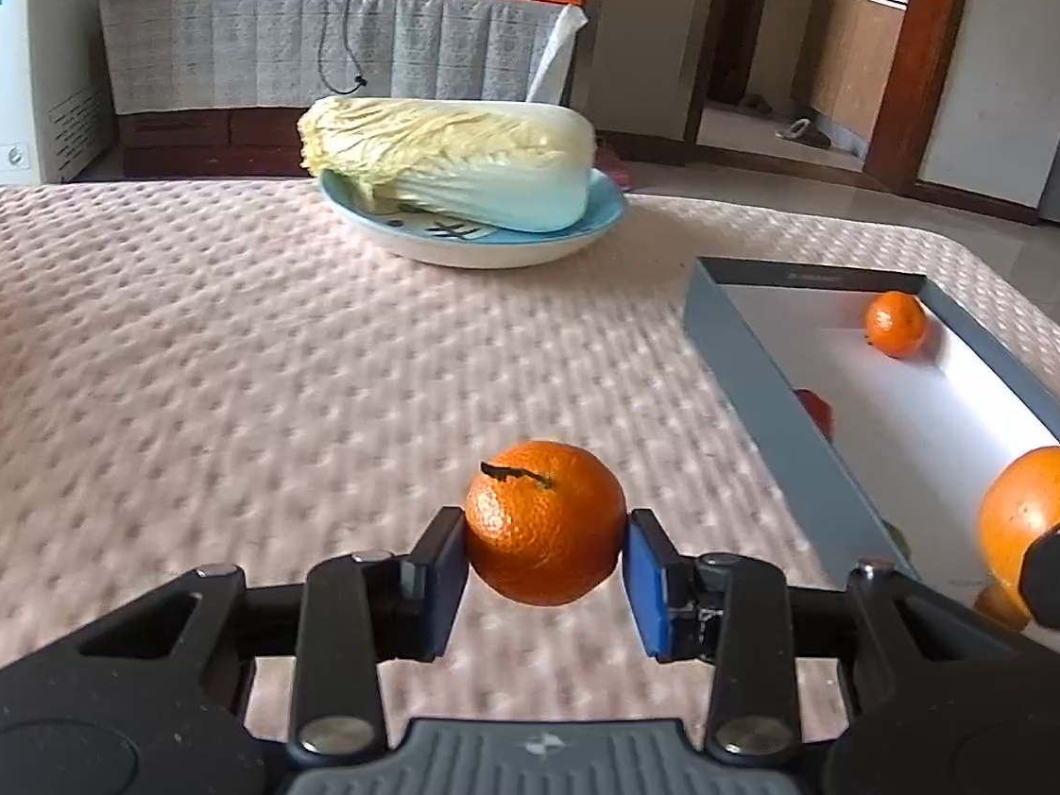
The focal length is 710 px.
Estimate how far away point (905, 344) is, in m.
0.381
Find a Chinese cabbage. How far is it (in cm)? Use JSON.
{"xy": [449, 160], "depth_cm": 41.8}
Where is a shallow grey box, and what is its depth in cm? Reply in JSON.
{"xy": [748, 373], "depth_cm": 31.6}
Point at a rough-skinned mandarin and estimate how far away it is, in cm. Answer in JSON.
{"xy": [546, 521], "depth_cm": 13.9}
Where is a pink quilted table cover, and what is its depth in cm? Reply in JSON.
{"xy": [124, 383], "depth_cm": 28.4}
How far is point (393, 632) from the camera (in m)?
0.102
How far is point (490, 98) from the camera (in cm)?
167.3
